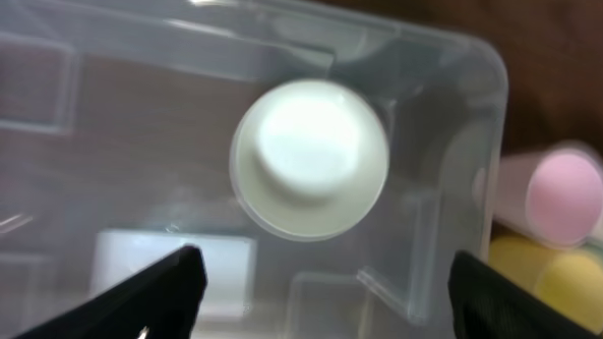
Which way should the gripper drift, right or left, to bump into the pink cup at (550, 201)?
(A) left
(B) right
B
From the viewpoint of someone looking out from the camera, is the pink cup on their right or left?
(A) right
(B) left
A
